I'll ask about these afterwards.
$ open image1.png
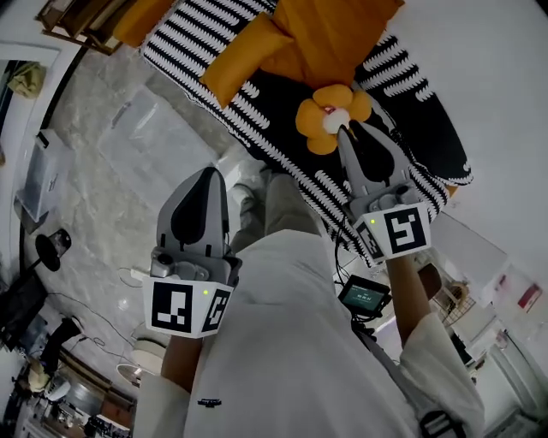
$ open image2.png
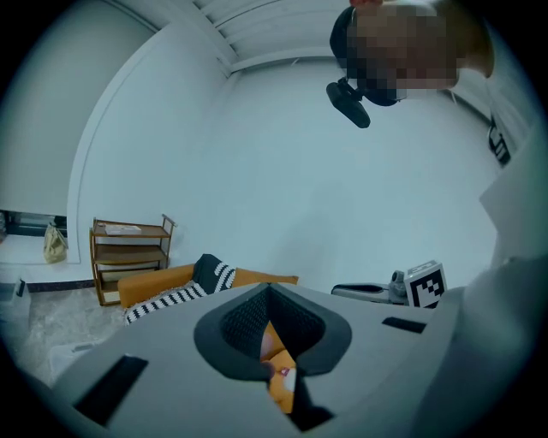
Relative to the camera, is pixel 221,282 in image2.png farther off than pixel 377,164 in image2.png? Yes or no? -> Yes.
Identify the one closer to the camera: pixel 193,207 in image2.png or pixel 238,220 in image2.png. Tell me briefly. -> Going with pixel 238,220 in image2.png.
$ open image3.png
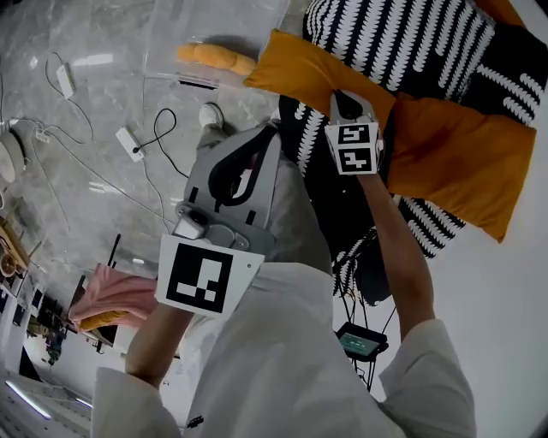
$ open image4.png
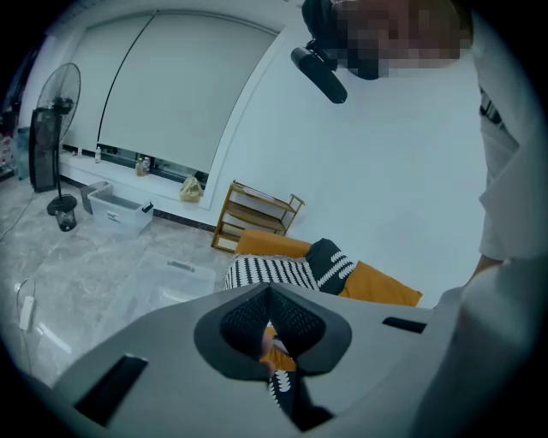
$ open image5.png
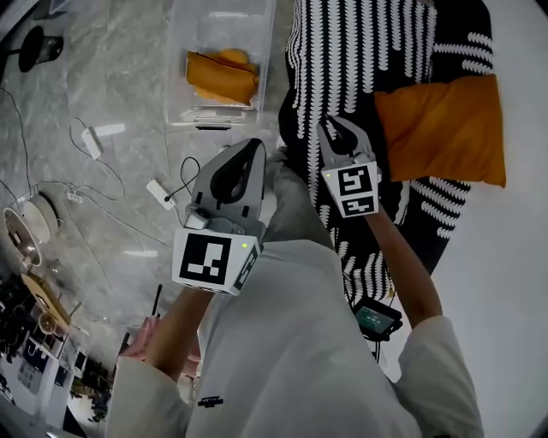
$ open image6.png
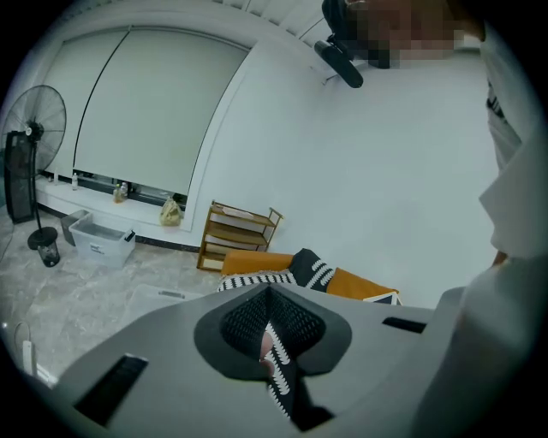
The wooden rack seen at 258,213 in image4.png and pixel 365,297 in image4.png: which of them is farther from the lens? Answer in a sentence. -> The wooden rack seen at 258,213 in image4.png, it's more distant.
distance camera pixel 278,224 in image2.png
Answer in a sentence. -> That's 80.6 centimeters.
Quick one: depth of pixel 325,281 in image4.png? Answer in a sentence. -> The camera is 79.4 centimeters from pixel 325,281 in image4.png.
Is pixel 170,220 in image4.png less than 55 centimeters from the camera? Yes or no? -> No.
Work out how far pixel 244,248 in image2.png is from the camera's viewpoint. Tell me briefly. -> 87.5 centimeters.
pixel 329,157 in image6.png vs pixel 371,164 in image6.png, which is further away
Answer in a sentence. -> Pixel 329,157 in image6.png, it's more distant.
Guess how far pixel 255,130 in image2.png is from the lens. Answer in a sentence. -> The depth is 93.2 centimeters.
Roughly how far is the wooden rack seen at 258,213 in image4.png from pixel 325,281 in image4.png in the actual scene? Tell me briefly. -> About 93.3 centimeters.
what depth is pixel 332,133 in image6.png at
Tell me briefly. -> 110.3 centimeters or so.
